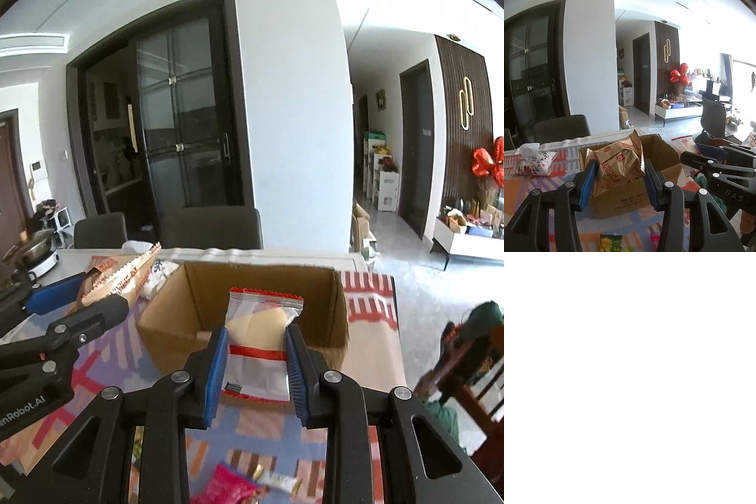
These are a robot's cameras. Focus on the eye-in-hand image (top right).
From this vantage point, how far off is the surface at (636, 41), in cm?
278.6 centimetres.
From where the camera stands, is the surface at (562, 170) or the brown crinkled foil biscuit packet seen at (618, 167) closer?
The brown crinkled foil biscuit packet seen at (618, 167).
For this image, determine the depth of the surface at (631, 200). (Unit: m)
0.237 metres.
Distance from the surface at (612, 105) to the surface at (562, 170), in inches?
44.8 inches.
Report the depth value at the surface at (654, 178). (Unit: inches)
3.3 inches.
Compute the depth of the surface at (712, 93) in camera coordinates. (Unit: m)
2.806 metres.
